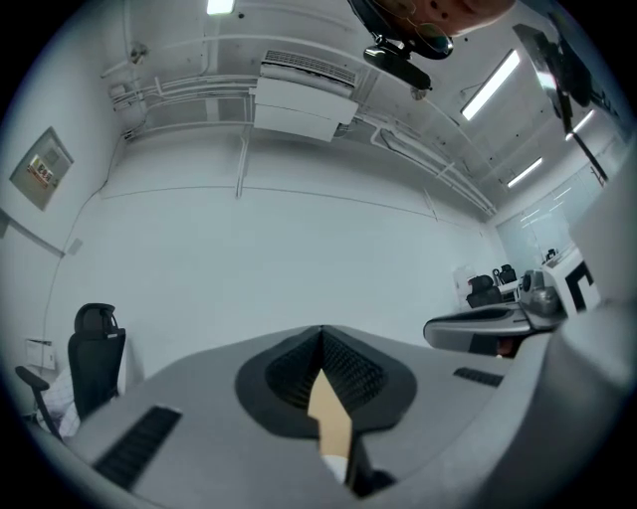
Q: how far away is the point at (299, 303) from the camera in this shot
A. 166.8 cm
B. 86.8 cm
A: B
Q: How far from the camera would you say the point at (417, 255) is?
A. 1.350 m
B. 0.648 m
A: A
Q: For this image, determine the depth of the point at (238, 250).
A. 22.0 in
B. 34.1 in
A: B
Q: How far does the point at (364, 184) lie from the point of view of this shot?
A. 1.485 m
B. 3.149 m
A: A
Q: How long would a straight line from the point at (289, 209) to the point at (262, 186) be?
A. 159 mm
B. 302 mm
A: B
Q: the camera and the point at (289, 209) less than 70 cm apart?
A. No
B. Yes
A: A
